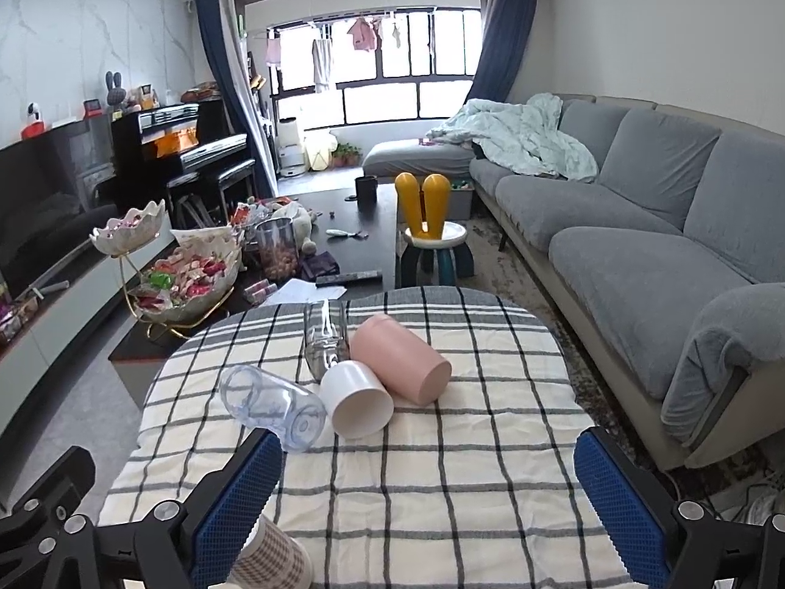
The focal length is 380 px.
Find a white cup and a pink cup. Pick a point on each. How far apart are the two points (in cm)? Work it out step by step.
White cup: pixel (359, 406), depth: about 36.6 cm
Pink cup: pixel (403, 363), depth: about 40.1 cm
Difference in the image plane: about 5.9 cm
Depth difference = 40.1 - 36.6 = 3.5 cm
Distance = sqrt(difference in the image plane^2 + depth difference^2) = sqrt(5.9^2 + 3.5^2) = 6.9 cm
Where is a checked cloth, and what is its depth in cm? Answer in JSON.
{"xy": [468, 569], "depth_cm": 26.3}
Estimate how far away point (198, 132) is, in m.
2.57
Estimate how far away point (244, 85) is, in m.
2.60
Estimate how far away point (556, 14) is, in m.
2.33
